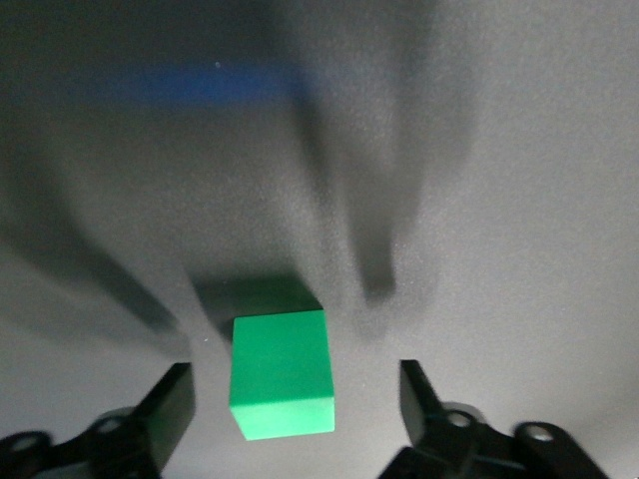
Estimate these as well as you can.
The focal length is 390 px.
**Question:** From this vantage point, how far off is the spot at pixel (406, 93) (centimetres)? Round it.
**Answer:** Depth: 9 cm.

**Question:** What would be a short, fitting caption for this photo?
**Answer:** Block between two gripper fingers

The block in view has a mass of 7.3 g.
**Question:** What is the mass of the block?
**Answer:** 7.3 g

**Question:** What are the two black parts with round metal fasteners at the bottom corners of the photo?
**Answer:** Gripper fingers

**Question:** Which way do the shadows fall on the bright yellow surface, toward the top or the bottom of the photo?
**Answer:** Toward the top, but the surface is grey

